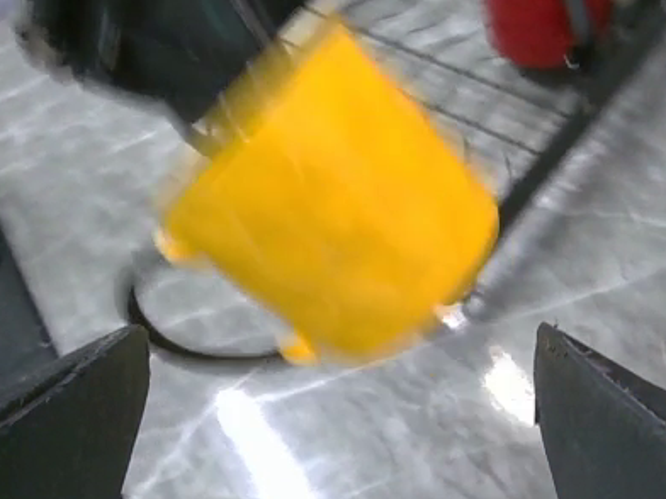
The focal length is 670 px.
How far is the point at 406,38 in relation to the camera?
560 millimetres

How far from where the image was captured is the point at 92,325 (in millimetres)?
533

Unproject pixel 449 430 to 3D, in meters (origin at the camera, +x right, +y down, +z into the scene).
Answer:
(0.071, 0.111, 0.404)

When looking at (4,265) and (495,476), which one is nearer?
(495,476)

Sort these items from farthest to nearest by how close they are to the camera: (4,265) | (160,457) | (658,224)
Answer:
1. (4,265)
2. (160,457)
3. (658,224)

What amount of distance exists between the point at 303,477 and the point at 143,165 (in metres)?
0.32

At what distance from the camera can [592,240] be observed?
431 mm

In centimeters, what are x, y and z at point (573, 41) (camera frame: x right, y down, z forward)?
(16.2, -14.0, 44.3)

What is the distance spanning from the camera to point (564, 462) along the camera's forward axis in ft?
0.41

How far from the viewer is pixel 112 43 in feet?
0.78

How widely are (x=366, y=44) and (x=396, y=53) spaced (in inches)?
1.25

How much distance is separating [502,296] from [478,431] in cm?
9.0

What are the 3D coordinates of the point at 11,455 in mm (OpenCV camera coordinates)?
(-44, 28, 92)

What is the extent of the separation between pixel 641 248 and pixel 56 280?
45.5 cm

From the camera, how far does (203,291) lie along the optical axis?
0.51 metres

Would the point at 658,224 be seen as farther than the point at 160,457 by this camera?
No

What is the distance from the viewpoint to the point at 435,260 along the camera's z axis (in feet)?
0.64

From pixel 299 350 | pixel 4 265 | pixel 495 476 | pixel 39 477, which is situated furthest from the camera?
pixel 4 265

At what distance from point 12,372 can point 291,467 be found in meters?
0.25

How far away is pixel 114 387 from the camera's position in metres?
0.13

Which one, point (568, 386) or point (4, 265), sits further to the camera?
point (4, 265)

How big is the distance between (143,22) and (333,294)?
0.413 feet

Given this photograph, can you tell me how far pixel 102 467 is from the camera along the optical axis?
124mm
